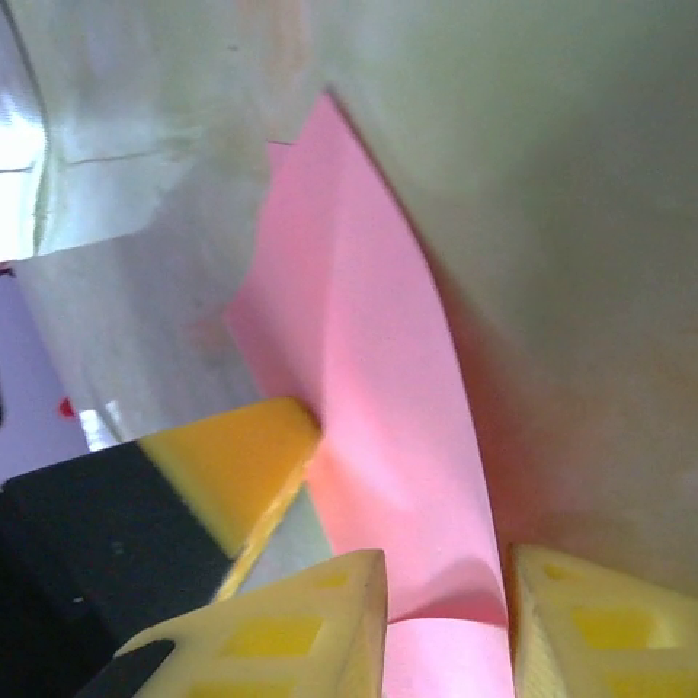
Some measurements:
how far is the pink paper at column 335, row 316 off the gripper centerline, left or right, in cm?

left: 2.4

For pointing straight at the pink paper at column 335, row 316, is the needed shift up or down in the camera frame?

up

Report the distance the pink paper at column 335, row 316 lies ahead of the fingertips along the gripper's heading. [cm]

5.1

